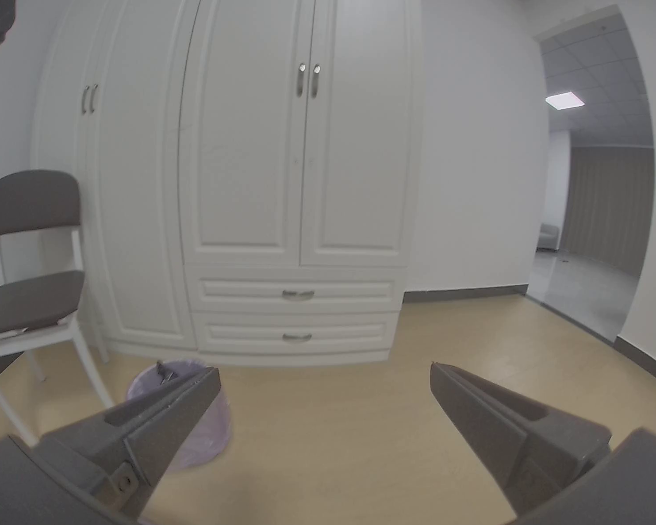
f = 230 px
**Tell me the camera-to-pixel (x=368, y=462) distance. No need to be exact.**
Approx. 53 centimeters

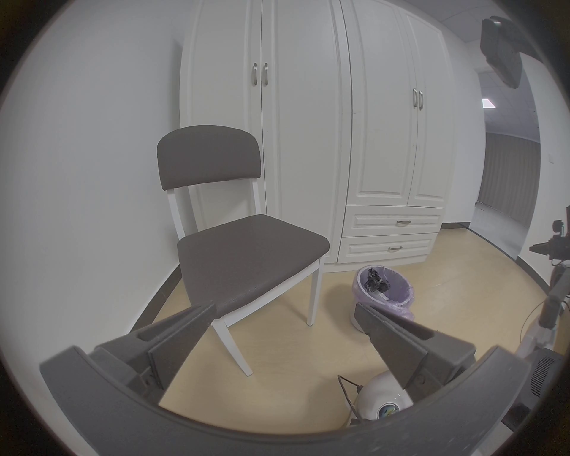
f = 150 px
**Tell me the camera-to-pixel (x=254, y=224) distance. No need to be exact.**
Approx. 56 centimeters

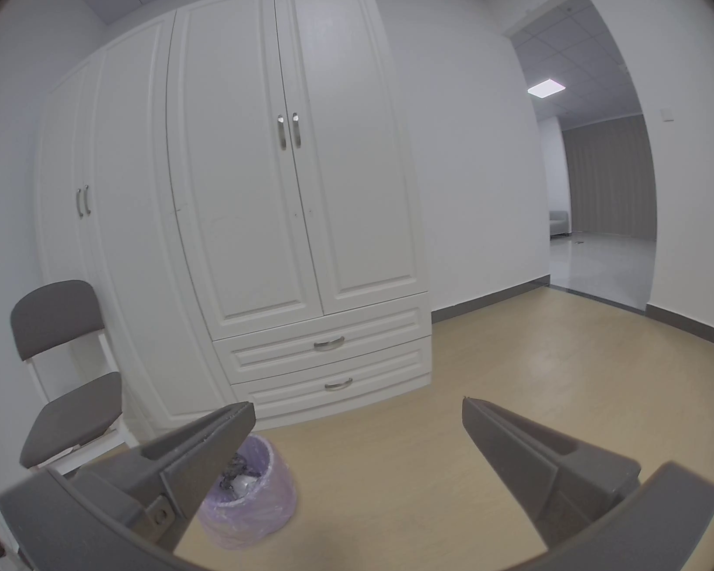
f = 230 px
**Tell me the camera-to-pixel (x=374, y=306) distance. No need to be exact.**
Approx. 79 centimeters

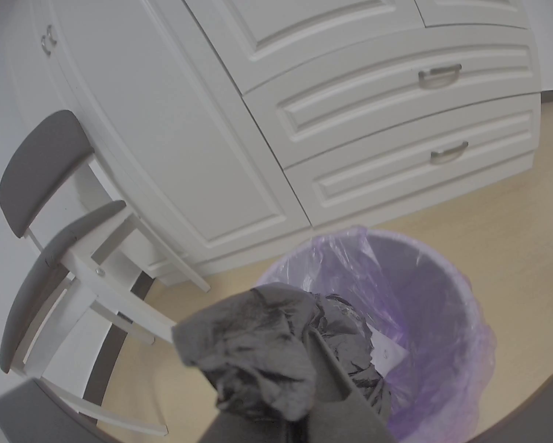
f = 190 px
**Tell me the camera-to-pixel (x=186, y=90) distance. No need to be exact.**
Approx. 34 centimeters

